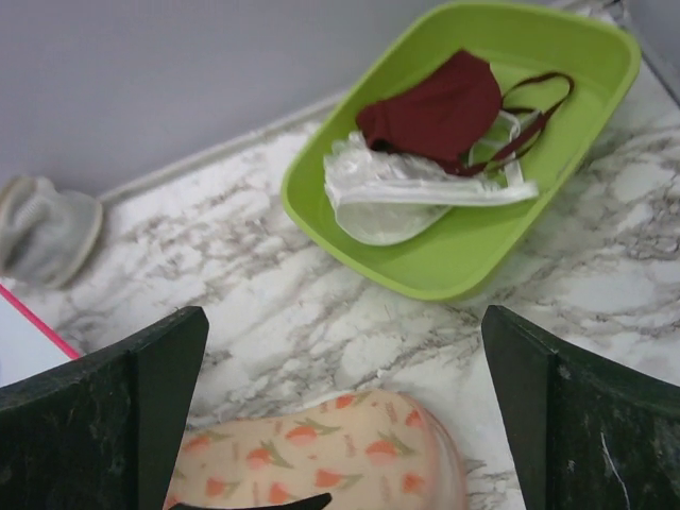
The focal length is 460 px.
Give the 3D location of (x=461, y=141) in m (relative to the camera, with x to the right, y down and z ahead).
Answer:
(0.130, -0.121, 0.487)

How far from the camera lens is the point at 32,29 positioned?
22.63 inches

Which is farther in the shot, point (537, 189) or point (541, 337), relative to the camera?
point (537, 189)

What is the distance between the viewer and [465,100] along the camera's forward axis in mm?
514

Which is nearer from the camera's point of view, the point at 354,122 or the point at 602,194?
the point at 602,194

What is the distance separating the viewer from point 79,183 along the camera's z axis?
794 millimetres

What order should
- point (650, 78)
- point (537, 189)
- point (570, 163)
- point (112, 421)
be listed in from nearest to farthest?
1. point (112, 421)
2. point (570, 163)
3. point (537, 189)
4. point (650, 78)

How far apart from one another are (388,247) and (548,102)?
9.88 inches

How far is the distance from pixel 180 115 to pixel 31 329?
37.8 centimetres

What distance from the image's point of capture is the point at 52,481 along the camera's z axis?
0.08 meters

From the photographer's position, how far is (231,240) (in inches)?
25.32

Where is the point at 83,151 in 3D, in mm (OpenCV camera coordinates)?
(-402, -163, 740)

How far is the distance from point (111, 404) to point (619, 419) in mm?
94

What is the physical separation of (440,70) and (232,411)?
18.23 inches

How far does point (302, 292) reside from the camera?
1.823 ft

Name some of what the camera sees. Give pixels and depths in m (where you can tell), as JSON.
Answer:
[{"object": "green tray", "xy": [461, 255], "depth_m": 0.486}, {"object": "clear wrapper", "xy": [408, 186]}, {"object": "maroon mask", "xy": [435, 106], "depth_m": 0.531}]

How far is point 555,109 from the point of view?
0.51 metres

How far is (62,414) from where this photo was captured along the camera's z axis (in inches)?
3.13
